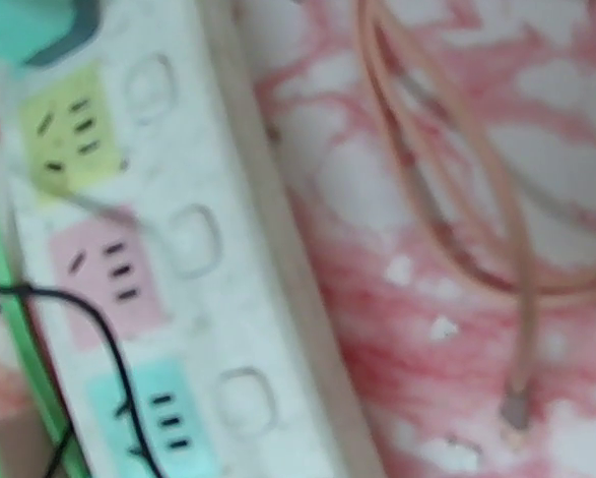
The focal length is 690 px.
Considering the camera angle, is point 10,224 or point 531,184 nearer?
point 531,184

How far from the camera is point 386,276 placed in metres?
0.182

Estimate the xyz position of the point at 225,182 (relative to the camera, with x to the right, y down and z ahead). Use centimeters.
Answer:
(-1.8, -1.4, 16.6)

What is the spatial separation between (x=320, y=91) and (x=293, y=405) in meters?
0.086

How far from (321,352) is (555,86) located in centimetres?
9.1

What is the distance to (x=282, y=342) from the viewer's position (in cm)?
16.1

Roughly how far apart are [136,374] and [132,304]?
1.9 centimetres

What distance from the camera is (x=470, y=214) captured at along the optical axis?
0.173m

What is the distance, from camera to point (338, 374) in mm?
175

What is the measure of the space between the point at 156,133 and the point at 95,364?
6.6 cm

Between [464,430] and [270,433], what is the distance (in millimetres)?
53

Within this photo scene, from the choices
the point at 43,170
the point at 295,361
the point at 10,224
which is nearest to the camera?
the point at 295,361

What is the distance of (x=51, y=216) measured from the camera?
0.187 meters

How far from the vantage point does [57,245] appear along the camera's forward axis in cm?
18.6

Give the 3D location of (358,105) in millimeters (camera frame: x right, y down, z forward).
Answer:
(16, -37, 184)

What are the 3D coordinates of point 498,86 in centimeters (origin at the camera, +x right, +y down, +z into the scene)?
(5.2, -4.0, 17.0)

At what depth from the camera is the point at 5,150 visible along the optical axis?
19.4 cm

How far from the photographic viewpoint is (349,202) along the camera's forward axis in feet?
0.609

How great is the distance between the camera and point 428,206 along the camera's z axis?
0.177 metres

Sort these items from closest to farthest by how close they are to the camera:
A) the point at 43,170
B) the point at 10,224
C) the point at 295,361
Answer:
the point at 295,361 < the point at 43,170 < the point at 10,224

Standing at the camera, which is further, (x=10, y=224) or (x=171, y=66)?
(x=10, y=224)

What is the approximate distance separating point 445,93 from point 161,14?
7.9cm
